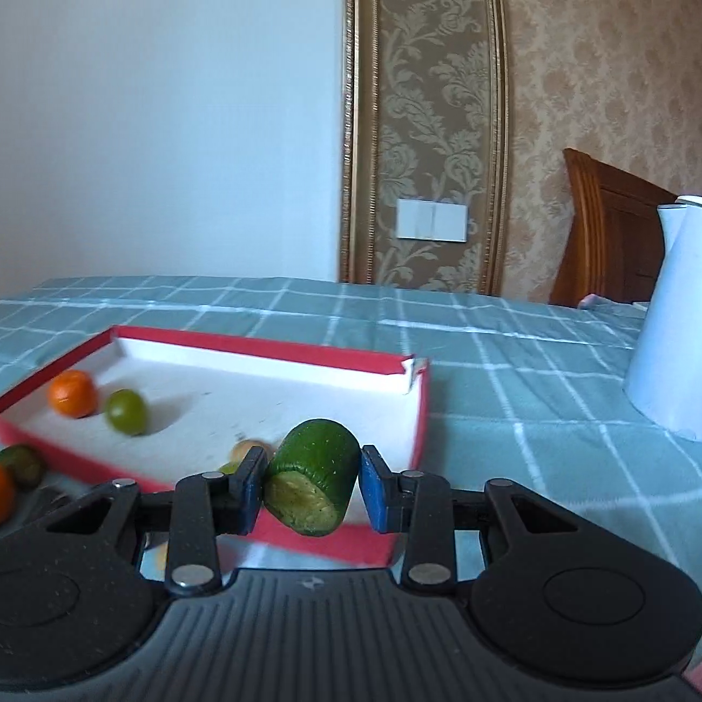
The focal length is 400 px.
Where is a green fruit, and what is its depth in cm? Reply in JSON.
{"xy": [311, 476], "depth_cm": 11.3}
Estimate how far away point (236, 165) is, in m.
0.830
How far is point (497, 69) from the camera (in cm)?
69.7
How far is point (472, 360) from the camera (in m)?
0.412
